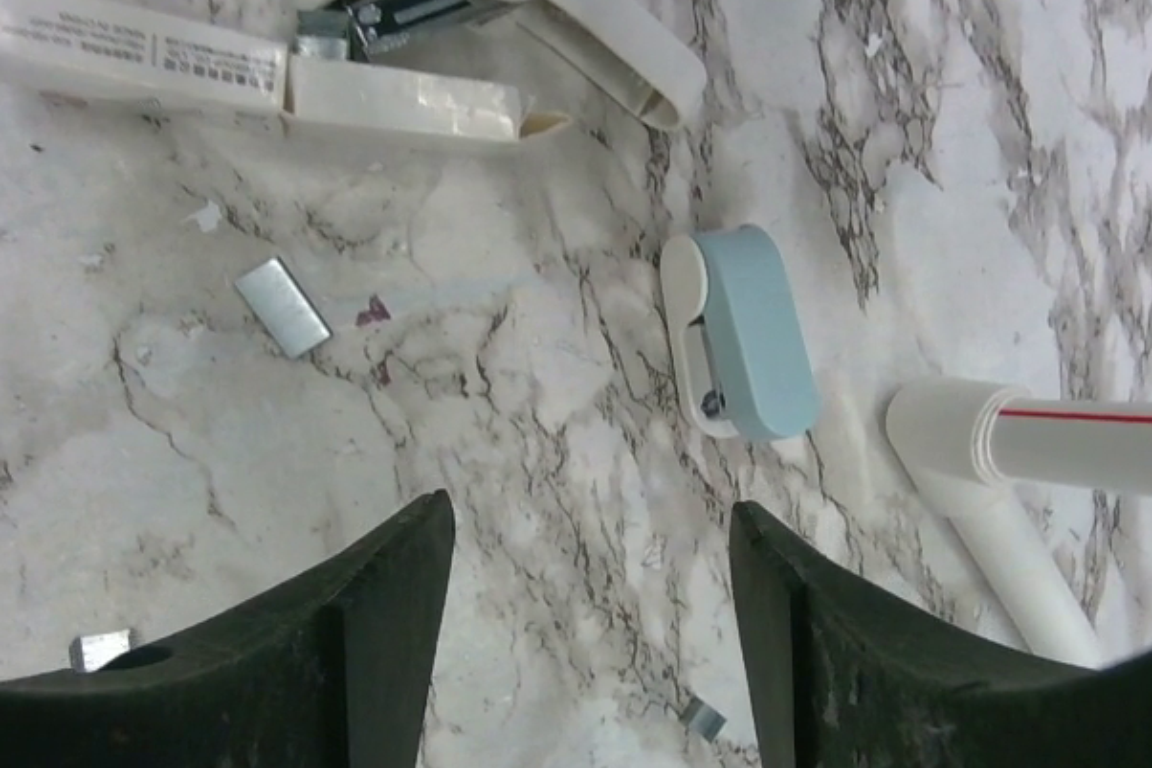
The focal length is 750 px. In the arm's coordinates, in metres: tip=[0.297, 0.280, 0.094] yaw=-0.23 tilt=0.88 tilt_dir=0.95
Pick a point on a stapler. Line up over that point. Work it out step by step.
Stapler: pixel (747, 385)
Going straight down, the gripper lands at: (487, 469)
Error right in the image ≈ 0.064 m
Error up in the image ≈ 0.023 m
Image right, in the arm's axes = (cos(yaw), sin(yaw)) = (cos(-0.23), sin(-0.23)) = (0.974, -0.228)
Image up, in the arm's axes = (-sin(yaw), cos(yaw)) = (0.228, 0.974)
Move = error right × image right + error up × image up = 0.064 × (0.974, -0.228) + 0.023 × (0.228, 0.974) = (0.068, 0.008) m
Goal = tip + move = (0.297, 0.280) + (0.068, 0.008) = (0.365, 0.288) m
Length of the move = √(0.068² + 0.008²) = 0.068 m
Lined up to begin with (within 0.02 m)? 0.068 ≥ 0.02, so no
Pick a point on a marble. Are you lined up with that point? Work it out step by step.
Marble: pixel (971, 148)
Going straight down, the gripper lands at: (487, 469)
Error right in the image ≈ 0.191 m
Error up in the image ≈ 0.110 m
Image right, in the arm's axes = (cos(yaw), sin(yaw)) = (cos(-0.23), sin(-0.23)) = (0.974, -0.228)
Image up, in the arm's axes = (-sin(yaw), cos(yaw)) = (0.228, 0.974)
Move = error right × image right + error up × image up = 0.191 × (0.974, -0.228) + 0.110 × (0.228, 0.974) = (0.211, 0.064) m
Goal = tip + move = (0.297, 0.280) + (0.211, 0.064) = (0.508, 0.344) m
Length of the move = √(0.211² + 0.064²) = 0.220 m
Lined up (within 0.02 m)? 0.220 ≥ 0.02, so no
